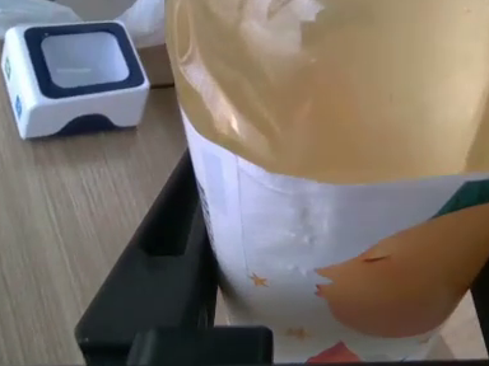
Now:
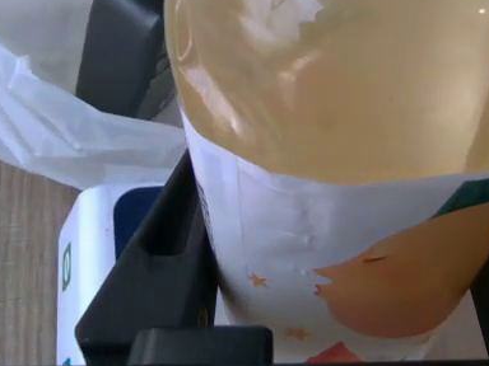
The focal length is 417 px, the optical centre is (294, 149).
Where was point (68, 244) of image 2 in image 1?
[8, 55]
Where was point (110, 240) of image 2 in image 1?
[25, 42]
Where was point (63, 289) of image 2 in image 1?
[10, 74]
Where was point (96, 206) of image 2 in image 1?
[16, 31]
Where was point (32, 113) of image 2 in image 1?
out of view
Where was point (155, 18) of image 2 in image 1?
out of view
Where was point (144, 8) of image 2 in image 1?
out of view
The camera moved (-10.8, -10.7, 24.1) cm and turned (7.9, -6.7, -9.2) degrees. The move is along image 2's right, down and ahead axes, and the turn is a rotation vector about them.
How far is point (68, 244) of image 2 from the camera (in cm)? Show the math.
Match in image 1: (8, 55)
Lens distortion: small
With the camera's turn undone = (8, 55) rotated by (-7.9, 6.7, 9.2) degrees = (93, 81)
Disparity in y = 81 − 244 = -163 px
Pixels from centre = 81 − 149 = -68 px
Depth = (focal length × move down − pixels from centre × move ahead) ÷ disparity = (417 × (-10.7) − (-68) × 24.1) ÷ (-163) = (-4461.9 − (-1638.8)) ÷ (-163) = -2823.1 ÷ (-163) = 17.3 cm
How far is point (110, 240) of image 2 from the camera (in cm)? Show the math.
Match in image 1: (25, 42)
Lens distortion: small
With the camera's turn undone = (25, 42) rotated by (-7.9, 6.7, 9.2) degrees = (110, 72)
Disparity in y = 72 − 240 = -168 px
Pixels from centre = 72 − 149 = -77 px
Depth = (focal length × move down − pixels from centre × move ahead) ÷ disparity = (417 × (-10.7) − (-77) × 24.1) ÷ (-168) = (-4461.9 − (-1855.7)) ÷ (-168) = -2606.2 ÷ (-168) = 15.5 cm
